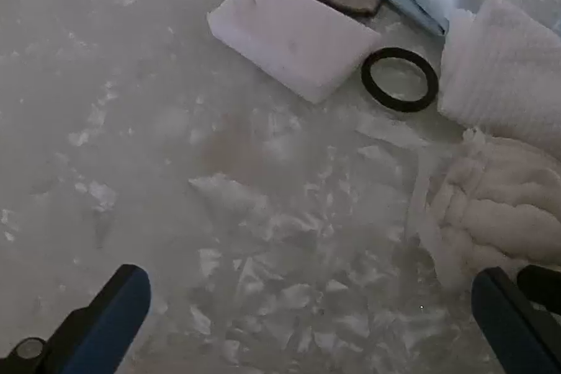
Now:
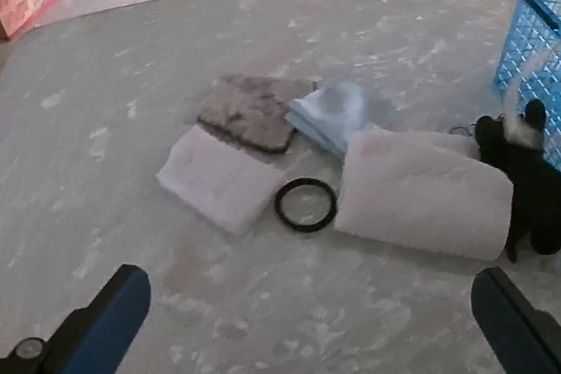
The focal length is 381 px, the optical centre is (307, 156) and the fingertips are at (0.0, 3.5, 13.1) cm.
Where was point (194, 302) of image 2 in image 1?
[243, 190]
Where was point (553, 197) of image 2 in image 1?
out of view
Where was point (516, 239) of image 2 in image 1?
out of view
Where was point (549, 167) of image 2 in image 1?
out of view
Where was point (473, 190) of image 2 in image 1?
out of view
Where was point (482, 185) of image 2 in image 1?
out of view
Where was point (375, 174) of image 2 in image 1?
[496, 51]
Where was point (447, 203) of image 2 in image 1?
out of view
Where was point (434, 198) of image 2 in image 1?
[553, 97]
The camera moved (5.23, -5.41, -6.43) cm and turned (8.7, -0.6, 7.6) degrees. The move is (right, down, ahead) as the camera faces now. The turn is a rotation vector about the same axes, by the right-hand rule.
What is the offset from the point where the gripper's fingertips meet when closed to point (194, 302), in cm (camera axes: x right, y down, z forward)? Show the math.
Same point in image 1: (243, 190)
Lens distortion: too large to triangulate
Estimated depth ≈ 23.6 cm
Right of the camera ≈ -7.7 cm
Down from the camera ≈ 9.9 cm
Offset = (right, down, depth) − fingertips = (-7.7, 9.9, 23.6) − (0.0, 3.5, 13.1) = (-7.7, 6.4, 10.5) cm
Between the fingers? no
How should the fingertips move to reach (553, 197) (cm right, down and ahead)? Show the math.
Same point in image 1: out of view, so can't triangulate
Estimated depth ≈ 24.1 cm
Right of the camera ≈ 18.4 cm
Down from the camera ≈ 3.1 cm
Offset = (right, down, depth) − fingertips = (18.4, 3.1, 24.1) − (0.0, 3.5, 13.1) = (18.4, -0.4, 11.0) cm
Between the fingers? no
